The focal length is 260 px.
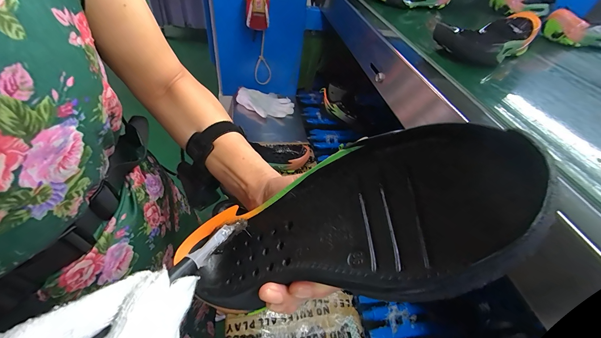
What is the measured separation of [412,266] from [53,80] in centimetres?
22.8

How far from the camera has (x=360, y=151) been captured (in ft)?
0.583

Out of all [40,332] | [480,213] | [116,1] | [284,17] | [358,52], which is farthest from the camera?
[284,17]

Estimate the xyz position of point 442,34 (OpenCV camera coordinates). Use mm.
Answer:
(223, -211, 408)

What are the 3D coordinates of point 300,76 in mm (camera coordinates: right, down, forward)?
(1, -360, 1010)

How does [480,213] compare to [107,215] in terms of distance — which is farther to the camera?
[107,215]

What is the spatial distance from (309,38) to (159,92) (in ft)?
2.312

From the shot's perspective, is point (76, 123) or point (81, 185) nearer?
point (76, 123)

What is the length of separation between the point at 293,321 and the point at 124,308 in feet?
1.256

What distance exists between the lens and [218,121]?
311 mm

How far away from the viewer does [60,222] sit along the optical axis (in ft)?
0.633

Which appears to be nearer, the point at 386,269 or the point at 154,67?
the point at 386,269

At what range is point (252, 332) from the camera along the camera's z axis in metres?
0.446

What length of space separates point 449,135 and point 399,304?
20.60 inches

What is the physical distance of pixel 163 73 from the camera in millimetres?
299

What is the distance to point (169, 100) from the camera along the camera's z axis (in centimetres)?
32.4

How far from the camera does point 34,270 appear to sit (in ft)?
0.723

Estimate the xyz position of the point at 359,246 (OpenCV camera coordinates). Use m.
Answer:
(0.037, 0.048, 0.161)

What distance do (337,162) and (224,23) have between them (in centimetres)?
79.9

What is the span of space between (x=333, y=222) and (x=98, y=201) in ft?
0.778

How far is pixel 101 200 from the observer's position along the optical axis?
262mm

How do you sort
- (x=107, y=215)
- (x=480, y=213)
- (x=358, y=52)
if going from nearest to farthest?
(x=480, y=213), (x=107, y=215), (x=358, y=52)

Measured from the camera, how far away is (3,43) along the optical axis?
13.0 cm
